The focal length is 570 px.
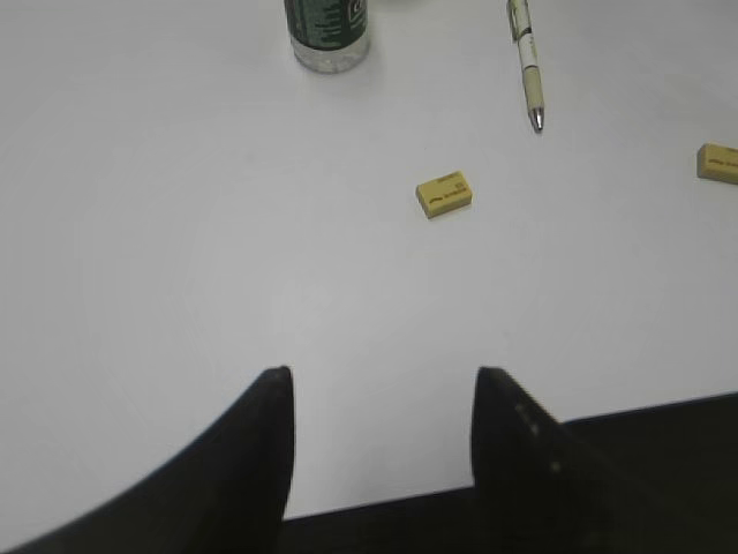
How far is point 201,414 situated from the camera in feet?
1.047

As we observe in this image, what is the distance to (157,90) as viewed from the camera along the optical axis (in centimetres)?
42.2

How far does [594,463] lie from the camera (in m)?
0.082

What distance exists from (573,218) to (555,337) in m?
0.085

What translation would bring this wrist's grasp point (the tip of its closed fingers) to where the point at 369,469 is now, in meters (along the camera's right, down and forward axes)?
(-0.003, 0.079, 0.187)

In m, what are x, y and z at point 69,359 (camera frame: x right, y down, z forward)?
(-0.174, 0.060, 0.332)

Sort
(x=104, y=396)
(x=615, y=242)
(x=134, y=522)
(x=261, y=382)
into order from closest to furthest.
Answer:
1. (x=134, y=522)
2. (x=261, y=382)
3. (x=104, y=396)
4. (x=615, y=242)

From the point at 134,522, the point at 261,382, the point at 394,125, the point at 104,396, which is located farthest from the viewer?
the point at 394,125

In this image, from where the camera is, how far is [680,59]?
43.6 cm

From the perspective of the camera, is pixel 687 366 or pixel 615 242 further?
pixel 615 242

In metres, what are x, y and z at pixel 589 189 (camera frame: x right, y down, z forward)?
(0.149, -0.045, 0.385)

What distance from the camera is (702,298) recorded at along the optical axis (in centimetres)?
35.1

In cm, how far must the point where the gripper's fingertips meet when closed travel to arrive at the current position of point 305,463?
20.7

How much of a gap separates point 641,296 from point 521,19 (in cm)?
23.3

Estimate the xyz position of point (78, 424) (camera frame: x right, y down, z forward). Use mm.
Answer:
(-160, 93, 316)

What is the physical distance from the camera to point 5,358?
1.091ft

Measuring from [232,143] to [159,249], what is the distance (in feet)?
0.302

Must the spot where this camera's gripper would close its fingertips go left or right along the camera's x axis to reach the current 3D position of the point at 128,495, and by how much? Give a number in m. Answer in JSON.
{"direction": "left", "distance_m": 0.034}

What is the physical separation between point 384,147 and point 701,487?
0.277 metres

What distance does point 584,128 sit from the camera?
40.7cm

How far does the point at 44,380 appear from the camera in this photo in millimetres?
327

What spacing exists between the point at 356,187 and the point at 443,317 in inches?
4.24

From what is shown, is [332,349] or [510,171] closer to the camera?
[332,349]

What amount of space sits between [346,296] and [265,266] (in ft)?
0.182

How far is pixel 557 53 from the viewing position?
439 millimetres

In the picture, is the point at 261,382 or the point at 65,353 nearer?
the point at 261,382

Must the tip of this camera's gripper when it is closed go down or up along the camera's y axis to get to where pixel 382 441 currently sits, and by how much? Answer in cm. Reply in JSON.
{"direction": "down", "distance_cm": 6.6}
